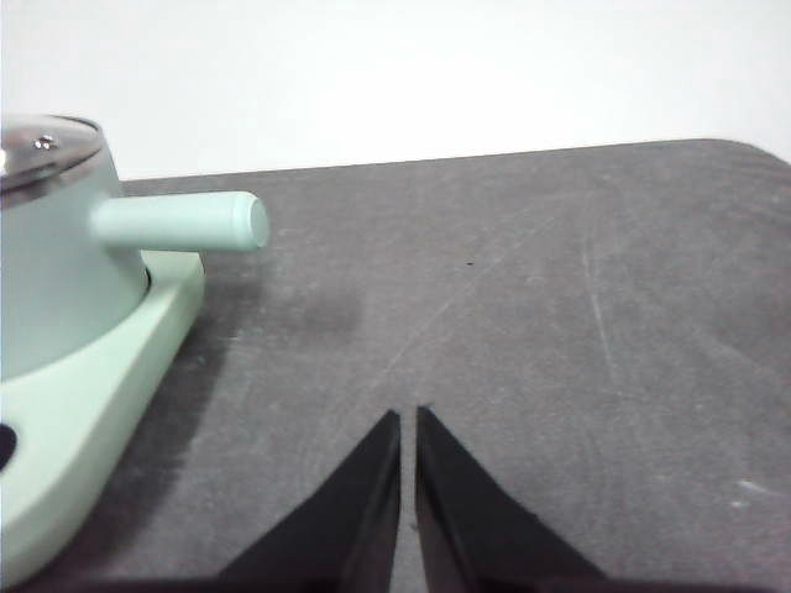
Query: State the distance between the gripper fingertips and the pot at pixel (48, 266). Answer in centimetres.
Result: 22.8 cm
